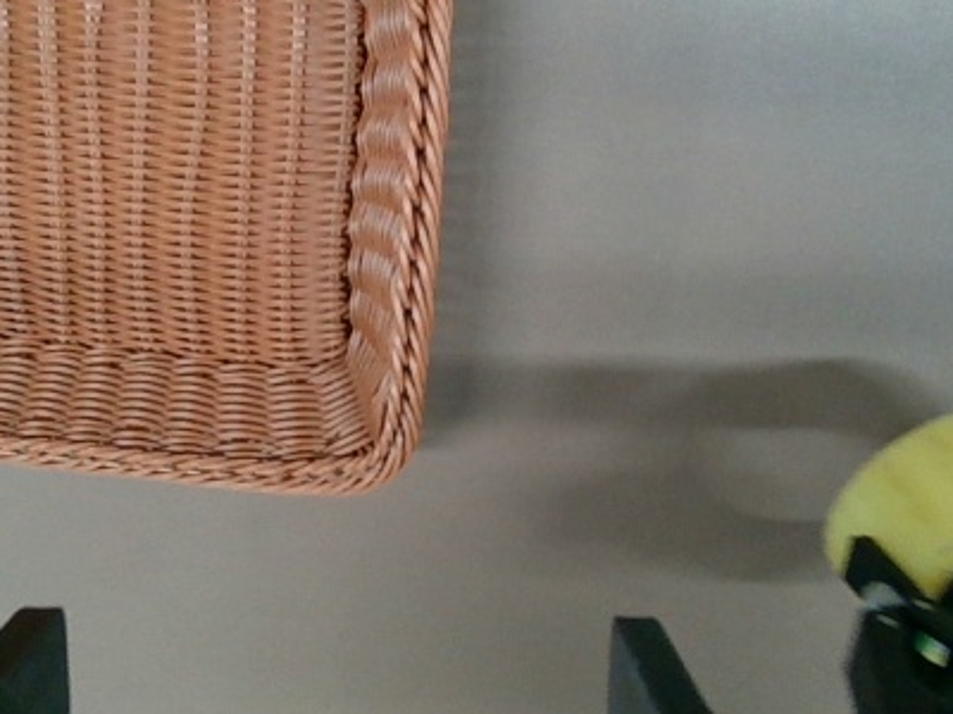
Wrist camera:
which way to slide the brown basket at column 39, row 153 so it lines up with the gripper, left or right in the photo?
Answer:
right
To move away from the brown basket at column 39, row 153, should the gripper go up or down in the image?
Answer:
down
